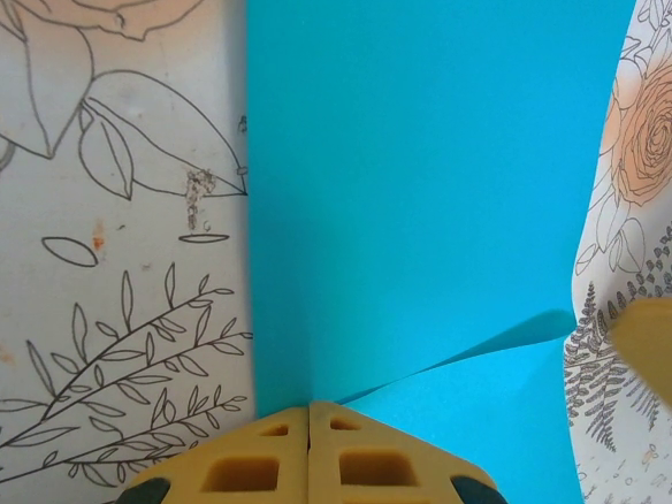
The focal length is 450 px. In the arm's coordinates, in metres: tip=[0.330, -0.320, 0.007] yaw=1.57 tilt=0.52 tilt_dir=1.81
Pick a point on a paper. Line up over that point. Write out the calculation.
Paper: pixel (419, 176)
Where the gripper would land: (306, 424)
Error right in the picture: about 0.025 m
Error up in the picture: about 0.049 m
Picture right, in the arm's axes = (cos(yaw), sin(yaw)) = (cos(1.57), sin(1.57)) = (0.001, 1.000)
Picture up, in the arm's axes = (-sin(yaw), cos(yaw)) = (-1.000, 0.001)
Move = error right * picture right + error up * picture up = 0.025 * (0.001, 1.000) + 0.049 * (-1.000, 0.001) = (-0.049, 0.025) m
New position = tip + move = (0.330, -0.320) + (-0.049, 0.025) = (0.281, -0.295) m
Length of the move = sqrt((-0.049)^2 + 0.025^2) = 0.055 m
Lined up before the move (within 0.02 m)? 0.055 >= 0.02, so no
